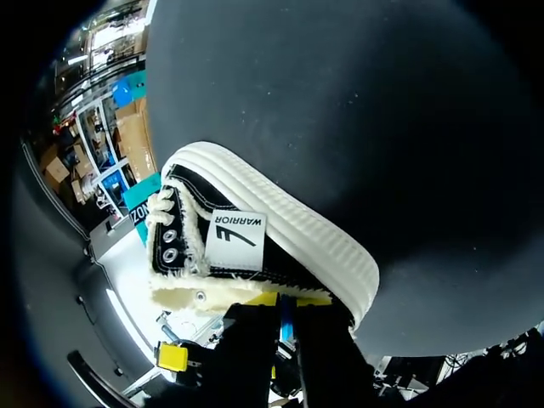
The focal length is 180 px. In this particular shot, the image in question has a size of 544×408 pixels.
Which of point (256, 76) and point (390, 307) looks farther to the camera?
point (390, 307)

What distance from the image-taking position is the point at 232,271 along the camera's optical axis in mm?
94

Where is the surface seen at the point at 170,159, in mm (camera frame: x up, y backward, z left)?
(58, -148, 114)

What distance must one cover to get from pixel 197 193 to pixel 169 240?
4.4 cm

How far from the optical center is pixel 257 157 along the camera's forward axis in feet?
0.412

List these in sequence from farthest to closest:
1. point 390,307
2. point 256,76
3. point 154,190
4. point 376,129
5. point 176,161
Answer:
point 154,190, point 176,161, point 390,307, point 256,76, point 376,129

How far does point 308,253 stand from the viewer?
0.321ft

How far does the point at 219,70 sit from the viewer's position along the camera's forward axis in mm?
96

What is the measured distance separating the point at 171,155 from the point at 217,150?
0.221 metres

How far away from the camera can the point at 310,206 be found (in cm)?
11.7

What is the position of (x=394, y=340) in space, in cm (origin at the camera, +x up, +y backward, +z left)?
(-13.2, -12.8, -11.9)

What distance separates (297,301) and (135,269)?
3.456 m

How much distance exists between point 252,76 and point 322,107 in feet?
0.171

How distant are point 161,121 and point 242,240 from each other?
12.45 inches

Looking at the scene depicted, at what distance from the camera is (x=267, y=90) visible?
85mm

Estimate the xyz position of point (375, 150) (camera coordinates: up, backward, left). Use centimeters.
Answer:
(3.0, -6.9, -4.1)

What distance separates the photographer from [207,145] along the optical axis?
0.472ft

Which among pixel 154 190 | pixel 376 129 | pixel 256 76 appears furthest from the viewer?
pixel 154 190

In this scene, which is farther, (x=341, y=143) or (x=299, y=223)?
(x=299, y=223)

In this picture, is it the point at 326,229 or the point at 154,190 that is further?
the point at 154,190

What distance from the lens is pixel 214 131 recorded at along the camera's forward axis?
0.472 feet

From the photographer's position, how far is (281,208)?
0.378 ft

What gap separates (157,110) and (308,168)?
336 mm
